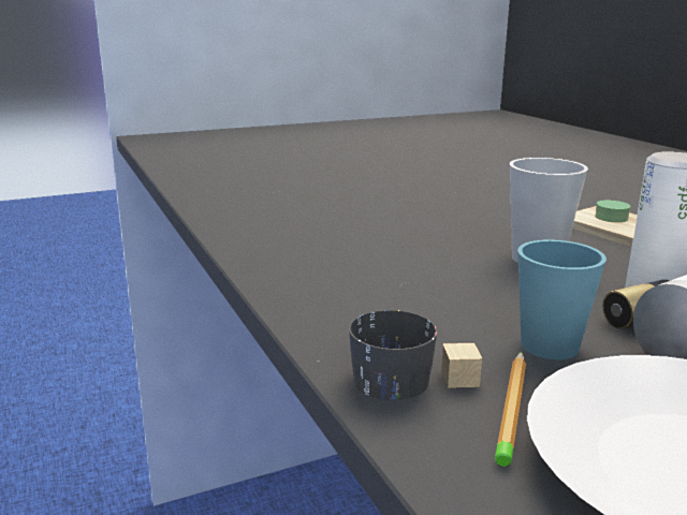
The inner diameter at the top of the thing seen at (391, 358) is 61 mm.
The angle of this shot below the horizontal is 21 deg.
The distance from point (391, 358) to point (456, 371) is 57 mm.
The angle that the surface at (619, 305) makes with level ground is 84 deg.
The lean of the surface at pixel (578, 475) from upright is 61 deg.
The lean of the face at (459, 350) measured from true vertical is 90 deg.
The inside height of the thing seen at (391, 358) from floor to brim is 39 mm.
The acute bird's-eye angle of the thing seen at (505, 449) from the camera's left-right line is 72 deg.
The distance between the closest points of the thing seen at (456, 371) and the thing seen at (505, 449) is 20 mm.
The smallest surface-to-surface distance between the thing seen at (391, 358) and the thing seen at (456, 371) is 9 mm.
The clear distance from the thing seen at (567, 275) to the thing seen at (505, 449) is 11 mm.
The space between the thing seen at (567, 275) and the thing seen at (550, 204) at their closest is 135 mm.
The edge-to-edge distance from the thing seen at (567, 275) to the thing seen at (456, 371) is 55 mm.
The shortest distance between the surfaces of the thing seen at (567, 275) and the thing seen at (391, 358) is 83 mm.
